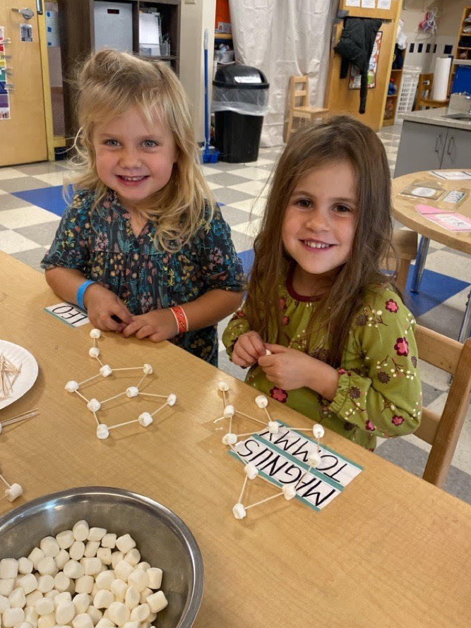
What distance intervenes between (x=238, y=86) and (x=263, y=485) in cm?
475

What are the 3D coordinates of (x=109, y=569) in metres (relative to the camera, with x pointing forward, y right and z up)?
(0.55, -0.12, -0.25)

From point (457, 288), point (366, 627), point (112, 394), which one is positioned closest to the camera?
point (366, 627)

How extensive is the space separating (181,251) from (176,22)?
4232 millimetres

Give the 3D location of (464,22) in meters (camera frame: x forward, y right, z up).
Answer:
(8.21, 3.42, 4.37)

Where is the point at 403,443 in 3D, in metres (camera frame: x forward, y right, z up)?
(1.82, 0.54, -0.42)

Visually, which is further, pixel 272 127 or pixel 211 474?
pixel 272 127

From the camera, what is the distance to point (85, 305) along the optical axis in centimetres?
109

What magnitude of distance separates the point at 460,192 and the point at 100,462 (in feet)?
6.54

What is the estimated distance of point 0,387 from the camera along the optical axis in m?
0.82

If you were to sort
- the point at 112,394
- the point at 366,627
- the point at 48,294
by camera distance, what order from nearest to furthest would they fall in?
1. the point at 366,627
2. the point at 112,394
3. the point at 48,294

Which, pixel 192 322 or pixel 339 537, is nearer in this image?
pixel 339 537

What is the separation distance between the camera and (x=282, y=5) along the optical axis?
551 cm

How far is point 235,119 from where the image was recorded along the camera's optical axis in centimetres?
496

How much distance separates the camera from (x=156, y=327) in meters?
1.00

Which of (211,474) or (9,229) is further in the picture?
(9,229)

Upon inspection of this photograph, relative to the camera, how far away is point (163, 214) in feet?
3.95

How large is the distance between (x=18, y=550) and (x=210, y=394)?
0.37 meters

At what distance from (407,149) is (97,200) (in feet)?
9.83

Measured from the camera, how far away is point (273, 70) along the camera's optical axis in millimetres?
5672

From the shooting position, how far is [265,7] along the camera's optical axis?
5.28 meters

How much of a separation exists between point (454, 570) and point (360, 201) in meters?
0.54

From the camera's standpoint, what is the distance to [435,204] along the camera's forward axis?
2.06 metres
